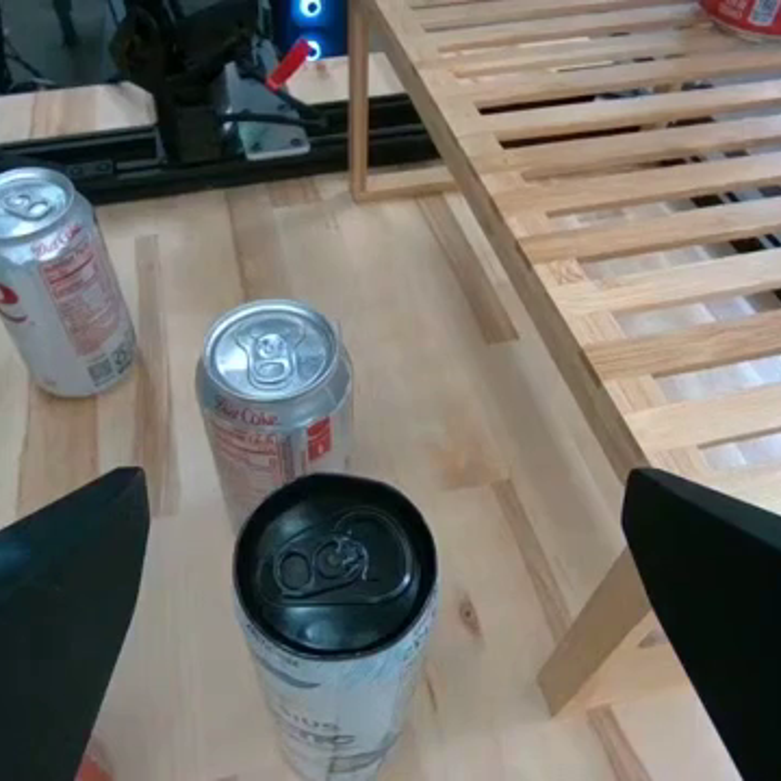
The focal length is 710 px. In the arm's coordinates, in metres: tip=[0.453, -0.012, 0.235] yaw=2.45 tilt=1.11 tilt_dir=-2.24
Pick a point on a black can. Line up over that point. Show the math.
Black can: at (341, 597)
Going straight down, the gripper lands: below the image
Error right in the image ≈ -0.013 m
Error up in the image ≈ 0.024 m
Image right, in the arm's axes = (cos(yaw), sin(yaw)) = (cos(2.45), sin(2.45)) = (-0.770, 0.638)
Image up, in the arm's axes = (-sin(yaw), cos(yaw)) = (-0.638, -0.770)
Move = error right · image right + error up · image up = -0.013 · (-0.770, 0.638) + 0.024 · (-0.638, -0.770) = (-0.005, -0.027) m
New position = tip + move = (0.453, -0.012) + (-0.005, -0.027) = (0.448, -0.039) m
Distance to move = √((-0.005)² + (-0.027)²) = 0.027 m
Lined up already (within 0.02 m)? 0.027 ≥ 0.02, so no
